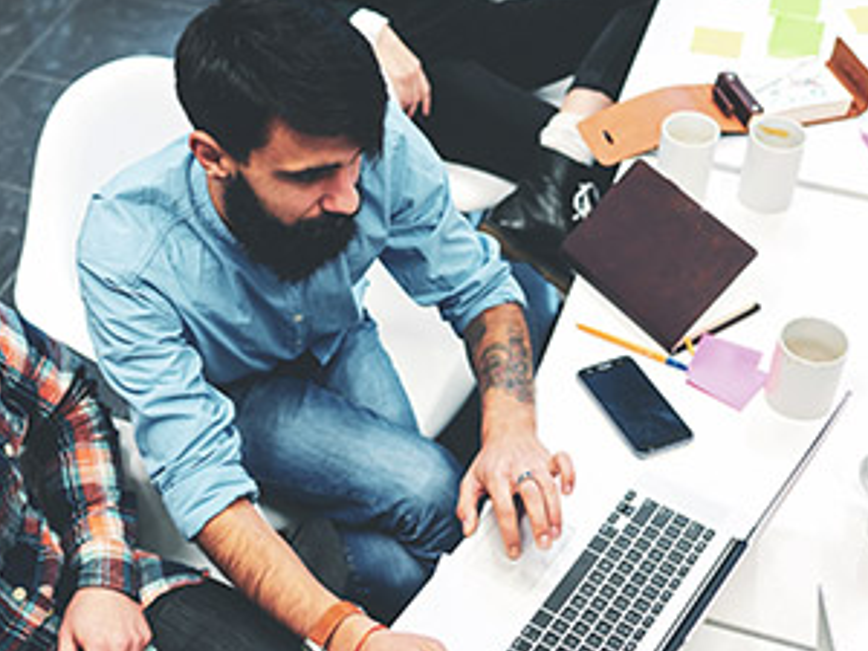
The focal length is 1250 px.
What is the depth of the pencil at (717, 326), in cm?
171.5
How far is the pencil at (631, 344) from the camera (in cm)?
170.5
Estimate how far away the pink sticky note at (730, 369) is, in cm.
166.5
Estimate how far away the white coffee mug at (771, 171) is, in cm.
183.5
